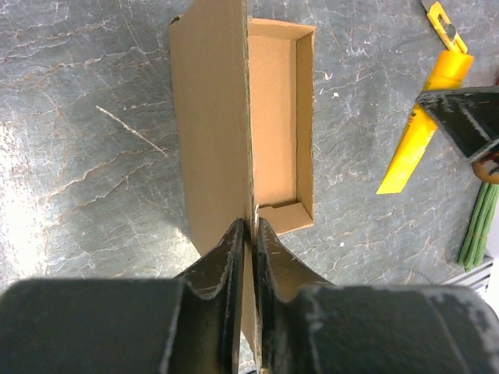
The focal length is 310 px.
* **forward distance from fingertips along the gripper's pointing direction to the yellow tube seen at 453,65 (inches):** 7.0
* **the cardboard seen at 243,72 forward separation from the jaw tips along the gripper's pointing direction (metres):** 0.038
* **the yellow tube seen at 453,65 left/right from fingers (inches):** right: 7.2
